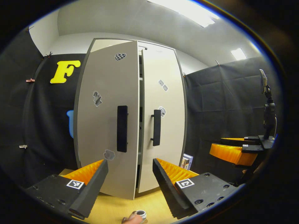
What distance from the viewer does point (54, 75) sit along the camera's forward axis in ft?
2.052

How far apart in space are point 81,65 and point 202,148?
177.8cm

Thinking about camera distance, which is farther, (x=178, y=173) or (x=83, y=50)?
(x=83, y=50)

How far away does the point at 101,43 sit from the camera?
40.5 cm

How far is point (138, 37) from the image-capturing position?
161.7 centimetres

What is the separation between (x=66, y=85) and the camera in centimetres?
71.5

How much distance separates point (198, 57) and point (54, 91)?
333.9cm

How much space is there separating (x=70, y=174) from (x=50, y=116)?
3.295 ft

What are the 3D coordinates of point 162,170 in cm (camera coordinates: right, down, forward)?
(2.1, 8.5, 10.8)

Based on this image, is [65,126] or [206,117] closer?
[65,126]

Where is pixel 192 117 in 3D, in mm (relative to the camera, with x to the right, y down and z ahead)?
(553, 75, 1183)

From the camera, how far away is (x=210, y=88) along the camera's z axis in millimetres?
1029

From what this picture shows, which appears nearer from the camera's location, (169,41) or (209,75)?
(209,75)

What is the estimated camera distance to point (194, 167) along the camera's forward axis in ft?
3.194

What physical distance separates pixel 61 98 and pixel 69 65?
1.513 ft

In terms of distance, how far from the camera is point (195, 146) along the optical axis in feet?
3.508
